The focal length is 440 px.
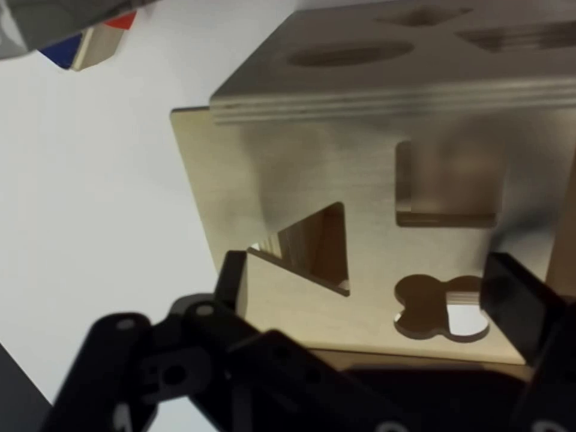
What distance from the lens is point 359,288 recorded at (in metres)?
0.189

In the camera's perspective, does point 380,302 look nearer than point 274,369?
No

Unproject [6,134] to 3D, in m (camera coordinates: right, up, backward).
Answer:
(-0.217, 0.063, -0.336)

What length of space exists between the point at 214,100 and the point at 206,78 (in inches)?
5.89

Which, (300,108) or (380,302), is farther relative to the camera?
(380,302)

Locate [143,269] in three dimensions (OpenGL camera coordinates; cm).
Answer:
(-13.1, -4.8, -39.7)

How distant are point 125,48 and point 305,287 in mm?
199

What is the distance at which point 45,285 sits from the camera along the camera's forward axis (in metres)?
0.439

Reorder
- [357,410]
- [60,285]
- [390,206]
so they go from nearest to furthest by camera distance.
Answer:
1. [357,410]
2. [390,206]
3. [60,285]

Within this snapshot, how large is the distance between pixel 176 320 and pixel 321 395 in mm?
52

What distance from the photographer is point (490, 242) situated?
162 mm

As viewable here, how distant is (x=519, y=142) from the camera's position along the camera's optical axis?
14.2 centimetres

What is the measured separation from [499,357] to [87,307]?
15.46 inches

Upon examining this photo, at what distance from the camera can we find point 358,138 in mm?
149

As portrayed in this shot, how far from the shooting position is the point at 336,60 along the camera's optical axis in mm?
162

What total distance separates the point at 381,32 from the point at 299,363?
142 mm

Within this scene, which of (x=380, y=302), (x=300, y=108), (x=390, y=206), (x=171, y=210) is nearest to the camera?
(x=300, y=108)

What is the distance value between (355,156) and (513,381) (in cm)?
8.6

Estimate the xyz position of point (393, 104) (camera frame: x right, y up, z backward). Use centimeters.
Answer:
(3.1, 3.3, -13.2)

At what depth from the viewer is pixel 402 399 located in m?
0.087

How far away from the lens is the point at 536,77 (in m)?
0.121

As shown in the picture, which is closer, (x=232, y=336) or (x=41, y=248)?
(x=232, y=336)

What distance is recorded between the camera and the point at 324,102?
136 mm
